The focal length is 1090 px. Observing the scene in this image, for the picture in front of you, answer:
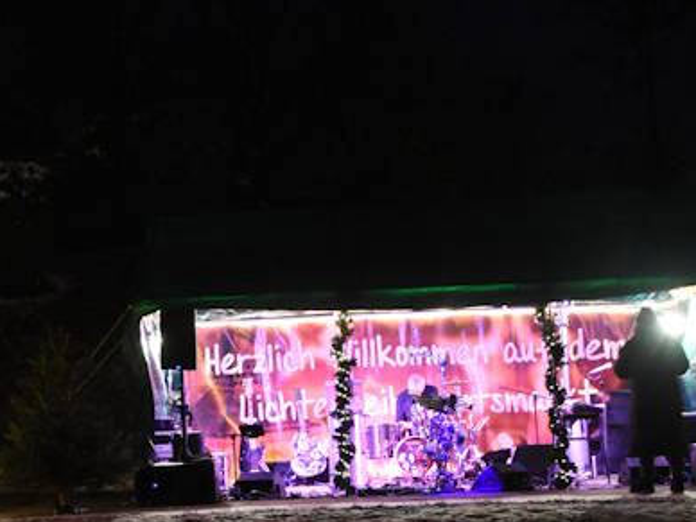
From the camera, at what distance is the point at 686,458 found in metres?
12.6

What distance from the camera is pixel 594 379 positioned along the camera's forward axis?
15.3 meters

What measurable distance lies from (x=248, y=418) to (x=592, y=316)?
498 centimetres

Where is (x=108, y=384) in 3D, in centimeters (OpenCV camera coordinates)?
(-359, 186, 1606)

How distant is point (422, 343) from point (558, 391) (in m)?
2.10

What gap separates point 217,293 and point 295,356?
211cm

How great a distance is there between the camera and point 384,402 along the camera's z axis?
14.8 metres

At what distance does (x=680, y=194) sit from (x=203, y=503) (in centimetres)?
736

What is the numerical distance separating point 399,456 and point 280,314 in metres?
2.65

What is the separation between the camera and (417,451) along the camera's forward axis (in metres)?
13.5

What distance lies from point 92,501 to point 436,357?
16.4 feet

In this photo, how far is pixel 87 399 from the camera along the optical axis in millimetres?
13947

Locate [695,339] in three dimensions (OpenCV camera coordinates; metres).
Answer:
(4.54, 1.04, 14.58)

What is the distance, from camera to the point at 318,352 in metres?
15.0

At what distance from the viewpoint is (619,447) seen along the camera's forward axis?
14236mm

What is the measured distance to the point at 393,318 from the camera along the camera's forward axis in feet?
49.3

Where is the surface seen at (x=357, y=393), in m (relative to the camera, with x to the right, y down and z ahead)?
(0.13, 1.81, 14.83)

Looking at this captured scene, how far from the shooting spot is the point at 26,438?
13.3 m
